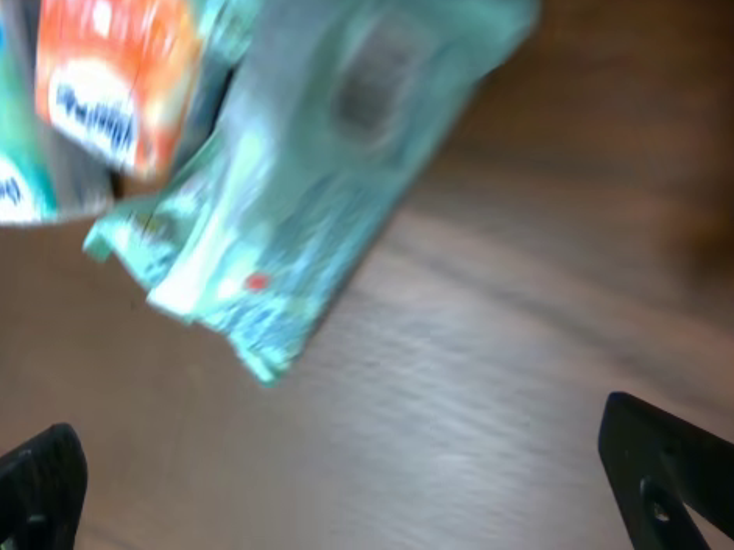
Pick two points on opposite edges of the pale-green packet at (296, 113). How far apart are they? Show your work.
Physical size ≈ 4.6 cm
Edge pixels: (237, 71), (404, 191)
Size in the image = sqrt((404 - 237)^2 + (191 - 71)^2) = 206 px
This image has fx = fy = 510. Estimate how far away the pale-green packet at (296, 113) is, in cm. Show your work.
Distance from the camera = focal length * physical size / size in the image = 510 * 4.6 / 206 = 11.4 cm
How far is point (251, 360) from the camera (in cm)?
16.8
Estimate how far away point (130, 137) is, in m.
0.144
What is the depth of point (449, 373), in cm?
14.9
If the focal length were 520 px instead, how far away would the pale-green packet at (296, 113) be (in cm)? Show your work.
Distance from the camera = focal length * physical size / size in the image = 520 * 4.6 / 206 = 11.6 cm
